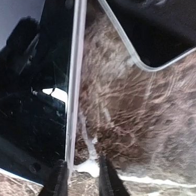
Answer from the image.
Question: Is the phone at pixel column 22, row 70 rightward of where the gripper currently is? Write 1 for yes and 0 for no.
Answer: 0

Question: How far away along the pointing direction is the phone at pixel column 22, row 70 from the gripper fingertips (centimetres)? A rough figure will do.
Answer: Approximately 3 centimetres

